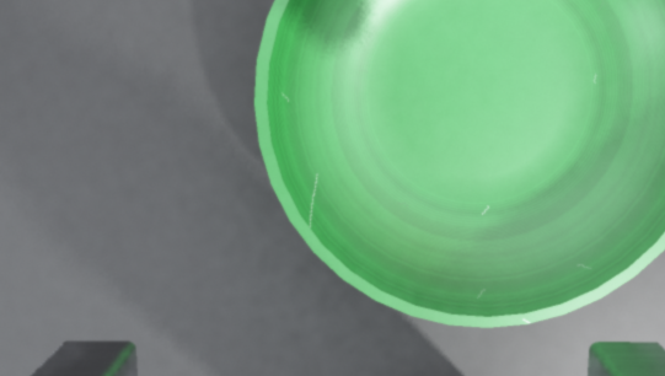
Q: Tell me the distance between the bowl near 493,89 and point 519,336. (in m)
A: Approx. 0.077 m
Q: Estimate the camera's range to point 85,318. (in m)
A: Approx. 0.211 m
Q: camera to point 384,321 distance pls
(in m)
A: Approx. 0.208 m
